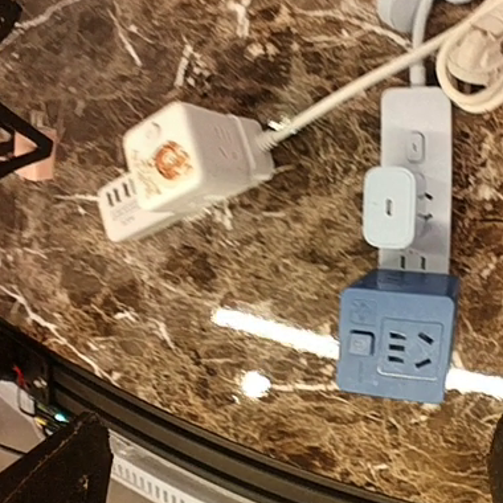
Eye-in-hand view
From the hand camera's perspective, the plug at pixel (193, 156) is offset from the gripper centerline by 8 millimeters up.
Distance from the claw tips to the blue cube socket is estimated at 135 millimeters.
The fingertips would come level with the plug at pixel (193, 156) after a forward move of 184 millimeters.
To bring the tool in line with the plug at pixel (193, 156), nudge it left.
